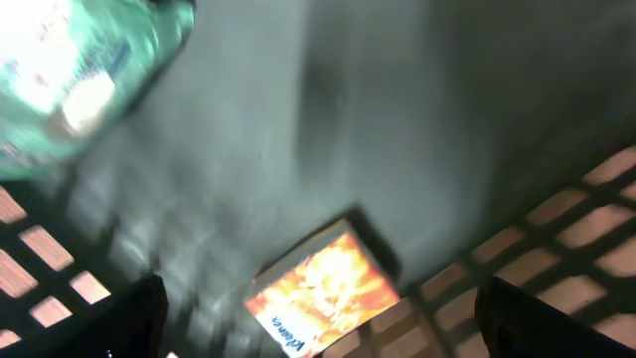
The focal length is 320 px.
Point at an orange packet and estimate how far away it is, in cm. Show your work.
Location: (323, 288)
Edge pixels: (267, 331), (372, 256)
Size in the image = sqrt((372 - 267)^2 + (331 - 256)^2) = 129 px
Real size: about 8.0 cm
Distance from the camera = focal length * real size / size in the image = 320 * 8.0 / 129 = 19.8 cm
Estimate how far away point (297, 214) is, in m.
0.202
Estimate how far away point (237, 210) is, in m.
0.203
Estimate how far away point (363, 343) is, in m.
0.193
